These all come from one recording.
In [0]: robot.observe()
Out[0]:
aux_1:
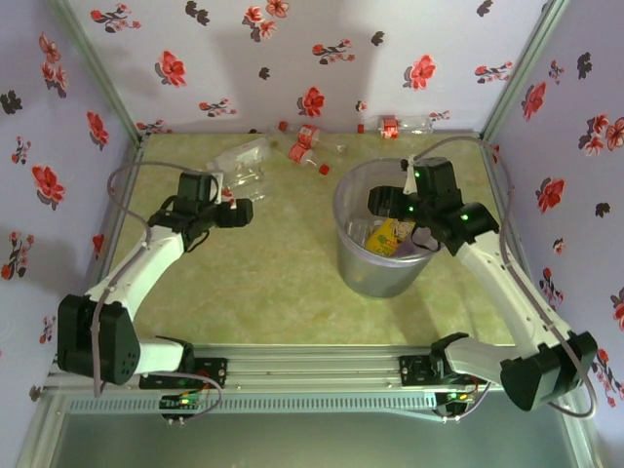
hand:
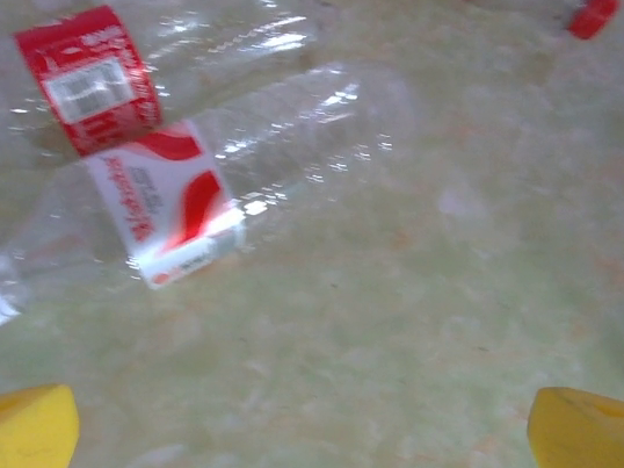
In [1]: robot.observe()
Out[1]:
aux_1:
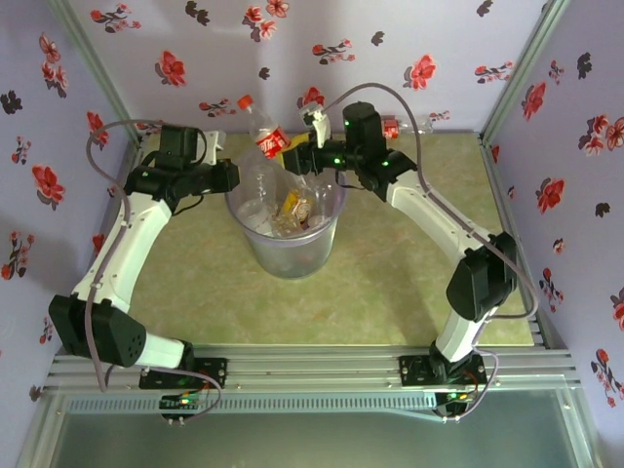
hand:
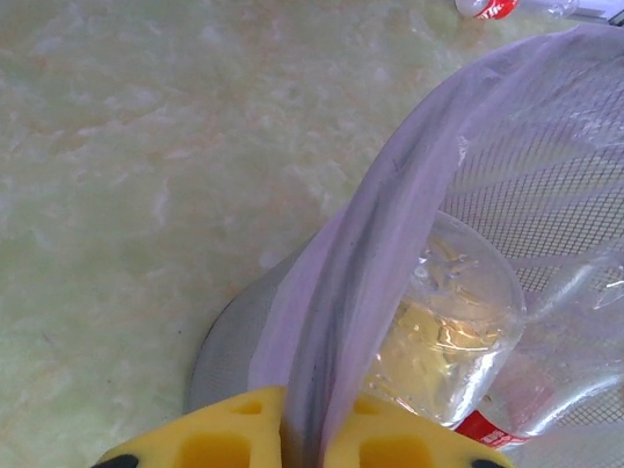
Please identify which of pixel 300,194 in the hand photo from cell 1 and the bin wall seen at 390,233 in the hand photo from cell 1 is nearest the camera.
bin wall seen at 390,233 in the hand photo from cell 1
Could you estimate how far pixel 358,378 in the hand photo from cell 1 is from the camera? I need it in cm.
7.4
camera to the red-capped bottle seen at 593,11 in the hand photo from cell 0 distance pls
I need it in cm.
30.5
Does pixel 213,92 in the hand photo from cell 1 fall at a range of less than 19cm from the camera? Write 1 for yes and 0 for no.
0
